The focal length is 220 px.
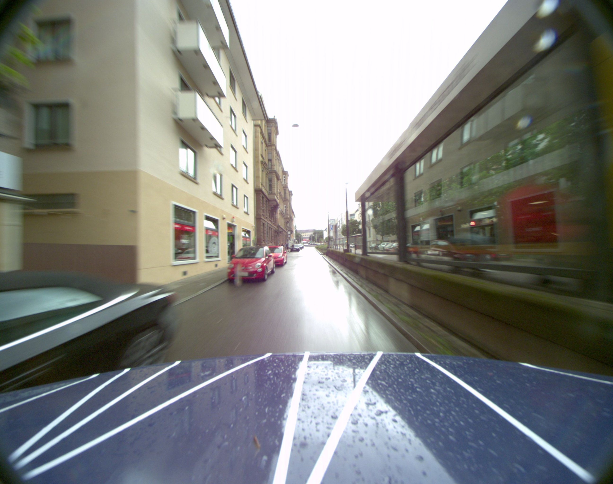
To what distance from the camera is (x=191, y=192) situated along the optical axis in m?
10.3

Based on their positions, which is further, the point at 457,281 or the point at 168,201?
the point at 168,201

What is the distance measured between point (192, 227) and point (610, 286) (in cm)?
1180

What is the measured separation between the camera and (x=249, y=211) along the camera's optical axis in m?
20.4

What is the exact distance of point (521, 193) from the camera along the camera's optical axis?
2.24m

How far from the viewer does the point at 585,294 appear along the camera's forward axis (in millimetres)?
1737

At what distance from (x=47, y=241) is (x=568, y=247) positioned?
11.9 meters

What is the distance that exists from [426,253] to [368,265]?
3180mm

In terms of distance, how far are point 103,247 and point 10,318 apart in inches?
278

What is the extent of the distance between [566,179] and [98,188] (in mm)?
10382

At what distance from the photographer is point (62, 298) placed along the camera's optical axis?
1860mm

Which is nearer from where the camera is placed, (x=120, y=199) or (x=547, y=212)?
(x=547, y=212)

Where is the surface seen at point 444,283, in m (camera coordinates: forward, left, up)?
(3.57, -2.27, -0.65)

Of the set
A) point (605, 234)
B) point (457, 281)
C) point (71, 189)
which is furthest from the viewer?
point (71, 189)

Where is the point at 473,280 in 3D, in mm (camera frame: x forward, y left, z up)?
(2954, -2280, -498)

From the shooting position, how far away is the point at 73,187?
696 centimetres

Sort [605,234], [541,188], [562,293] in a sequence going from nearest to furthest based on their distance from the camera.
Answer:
[605,234]
[562,293]
[541,188]

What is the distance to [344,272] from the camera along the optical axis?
11.1m

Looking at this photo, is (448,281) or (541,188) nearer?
(541,188)

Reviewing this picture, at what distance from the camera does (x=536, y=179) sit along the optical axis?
2143 millimetres

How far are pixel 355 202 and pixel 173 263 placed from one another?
822 cm

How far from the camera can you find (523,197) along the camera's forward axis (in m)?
2.32

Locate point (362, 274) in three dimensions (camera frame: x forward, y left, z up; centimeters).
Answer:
(864, -219, -122)
